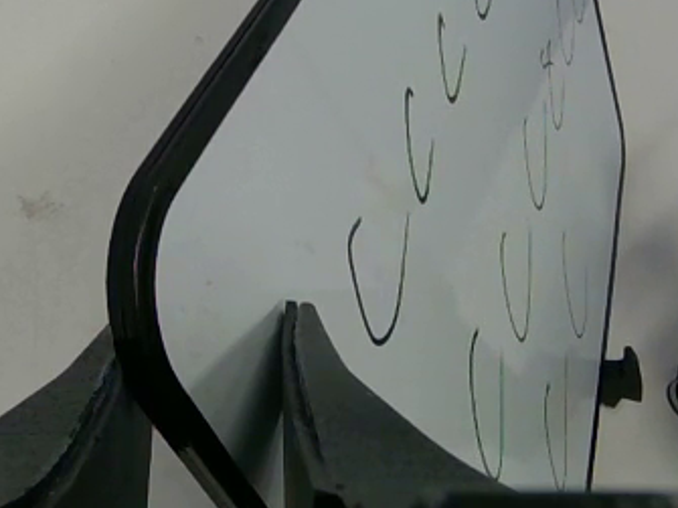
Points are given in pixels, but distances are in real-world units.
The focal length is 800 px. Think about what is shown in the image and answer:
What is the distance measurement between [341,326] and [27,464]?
0.324ft

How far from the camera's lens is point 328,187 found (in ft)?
0.555

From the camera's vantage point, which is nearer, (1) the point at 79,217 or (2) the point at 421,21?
(2) the point at 421,21

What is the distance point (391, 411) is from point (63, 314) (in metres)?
0.264

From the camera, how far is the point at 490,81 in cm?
28.1

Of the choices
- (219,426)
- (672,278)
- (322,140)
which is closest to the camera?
(219,426)

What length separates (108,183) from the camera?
1.204 ft

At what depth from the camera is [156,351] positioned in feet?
0.386

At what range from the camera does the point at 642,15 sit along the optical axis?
634 millimetres

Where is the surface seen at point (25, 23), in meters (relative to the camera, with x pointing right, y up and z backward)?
(-0.158, 0.117, -0.383)

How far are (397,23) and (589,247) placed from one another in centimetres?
25.6

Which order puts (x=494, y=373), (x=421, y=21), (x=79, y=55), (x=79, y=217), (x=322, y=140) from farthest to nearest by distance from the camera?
(x=79, y=55)
(x=79, y=217)
(x=494, y=373)
(x=421, y=21)
(x=322, y=140)

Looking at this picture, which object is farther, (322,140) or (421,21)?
(421,21)

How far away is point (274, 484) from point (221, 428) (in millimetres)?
18

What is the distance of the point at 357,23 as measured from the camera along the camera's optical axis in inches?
7.34

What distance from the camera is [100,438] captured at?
0.086 meters

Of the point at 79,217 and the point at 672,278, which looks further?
the point at 672,278

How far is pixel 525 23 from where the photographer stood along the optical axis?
329 millimetres

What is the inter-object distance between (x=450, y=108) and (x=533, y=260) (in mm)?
102

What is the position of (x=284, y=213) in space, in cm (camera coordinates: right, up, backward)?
(-1.1, 0.8, -15.2)

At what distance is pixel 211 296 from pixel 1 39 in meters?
0.305

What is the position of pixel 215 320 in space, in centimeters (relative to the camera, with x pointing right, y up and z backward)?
(-2.0, -1.1, -13.0)

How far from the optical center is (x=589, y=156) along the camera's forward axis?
44.4 cm
